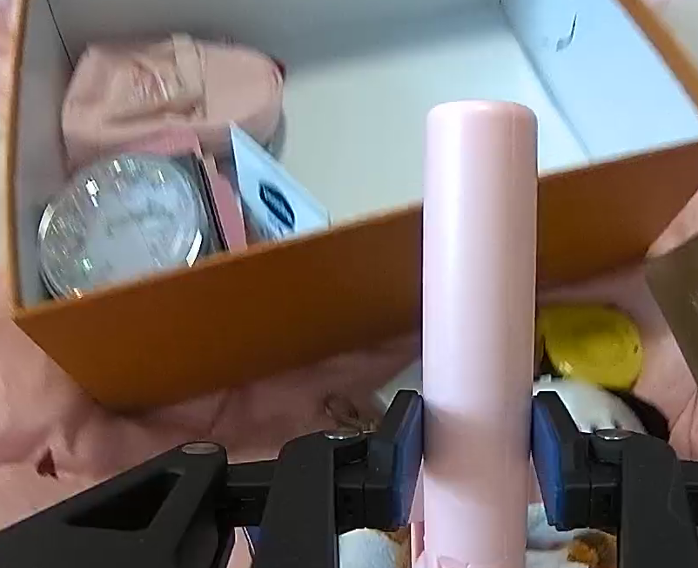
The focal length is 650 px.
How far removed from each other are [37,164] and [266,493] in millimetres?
223

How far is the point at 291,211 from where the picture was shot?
0.239 metres

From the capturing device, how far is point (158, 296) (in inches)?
8.34

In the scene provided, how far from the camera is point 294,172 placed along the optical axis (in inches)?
14.24

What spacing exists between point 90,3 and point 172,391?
0.218 meters

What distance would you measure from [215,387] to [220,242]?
79 millimetres

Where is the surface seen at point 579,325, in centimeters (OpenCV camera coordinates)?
(11.6, 2.2, 31.5)

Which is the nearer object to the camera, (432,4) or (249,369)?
(249,369)

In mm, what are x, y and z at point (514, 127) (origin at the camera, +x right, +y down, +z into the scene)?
(33, -32, 128)

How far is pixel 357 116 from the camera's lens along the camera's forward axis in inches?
15.01

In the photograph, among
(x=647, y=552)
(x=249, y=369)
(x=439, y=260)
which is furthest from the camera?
(x=249, y=369)

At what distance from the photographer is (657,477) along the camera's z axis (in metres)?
0.082

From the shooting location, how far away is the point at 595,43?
0.331m

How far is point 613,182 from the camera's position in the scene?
243 mm

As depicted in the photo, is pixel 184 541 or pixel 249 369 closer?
pixel 184 541

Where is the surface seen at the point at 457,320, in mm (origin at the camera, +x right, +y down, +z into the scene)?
(22, 7, 131)

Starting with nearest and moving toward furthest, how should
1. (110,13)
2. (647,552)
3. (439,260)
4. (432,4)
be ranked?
(647,552) → (439,260) → (110,13) → (432,4)

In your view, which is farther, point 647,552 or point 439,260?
point 439,260

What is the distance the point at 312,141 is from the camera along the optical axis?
1.219 ft

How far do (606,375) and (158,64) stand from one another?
293 mm

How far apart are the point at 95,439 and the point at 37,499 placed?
0.044 metres

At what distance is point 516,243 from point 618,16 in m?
0.242

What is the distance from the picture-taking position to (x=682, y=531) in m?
0.067
